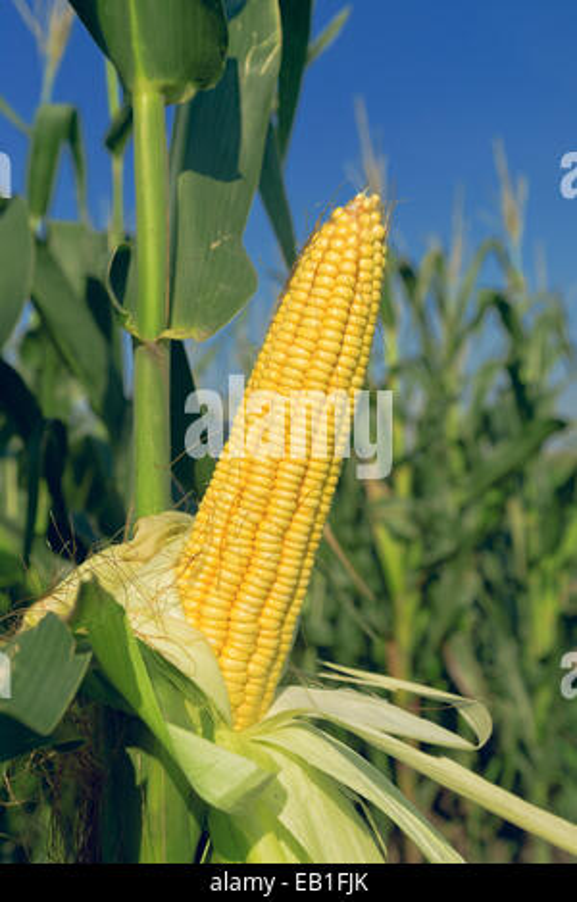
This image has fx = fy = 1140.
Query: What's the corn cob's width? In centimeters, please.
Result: 3.9 cm
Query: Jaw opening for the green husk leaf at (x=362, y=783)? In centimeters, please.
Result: 2.7 cm
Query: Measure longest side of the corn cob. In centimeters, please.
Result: 19.2 cm
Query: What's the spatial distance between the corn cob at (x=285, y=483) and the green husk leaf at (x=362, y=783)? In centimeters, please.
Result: 10.7 cm
